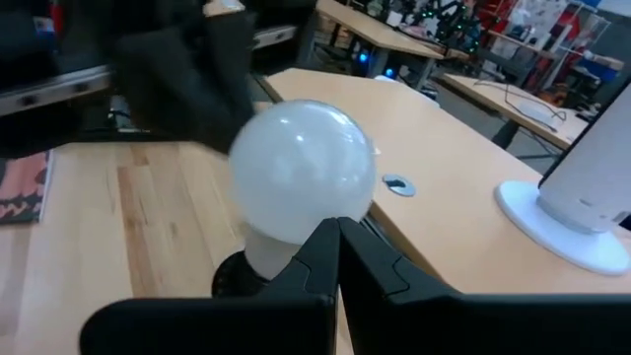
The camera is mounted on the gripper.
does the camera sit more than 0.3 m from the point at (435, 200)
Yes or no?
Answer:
yes
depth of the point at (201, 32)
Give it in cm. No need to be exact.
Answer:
15 cm
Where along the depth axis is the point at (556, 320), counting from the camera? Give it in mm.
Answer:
36 mm
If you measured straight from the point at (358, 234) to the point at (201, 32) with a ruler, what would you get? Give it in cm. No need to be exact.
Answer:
13 cm
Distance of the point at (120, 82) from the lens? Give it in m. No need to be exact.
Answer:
0.15 m
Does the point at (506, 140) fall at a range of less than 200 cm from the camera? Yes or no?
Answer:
yes
